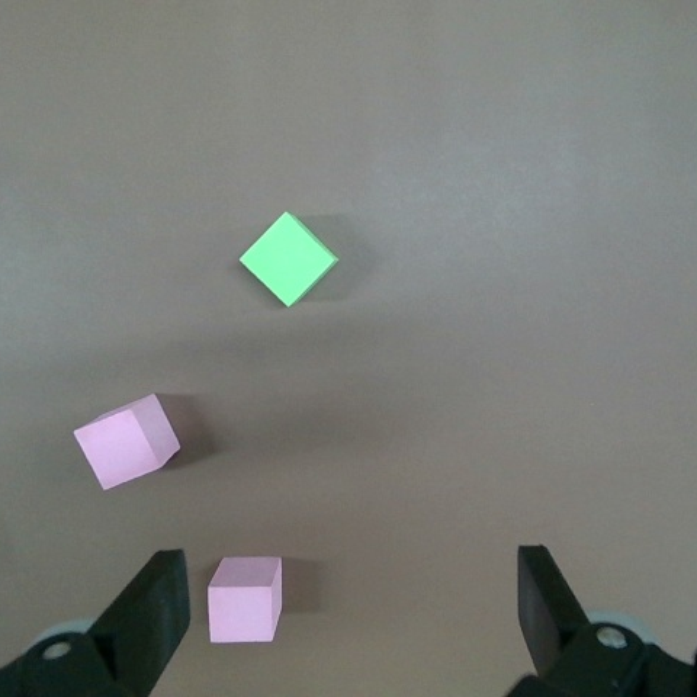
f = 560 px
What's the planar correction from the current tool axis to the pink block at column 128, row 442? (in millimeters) Left: 229 mm, down: 65 mm
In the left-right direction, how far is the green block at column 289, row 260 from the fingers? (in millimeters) Left: 77 mm
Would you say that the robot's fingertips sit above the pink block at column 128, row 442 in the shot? No
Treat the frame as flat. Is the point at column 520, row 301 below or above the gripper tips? Above
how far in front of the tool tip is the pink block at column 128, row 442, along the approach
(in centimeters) 35.0 cm
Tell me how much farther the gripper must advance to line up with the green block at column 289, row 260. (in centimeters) 35.3 cm
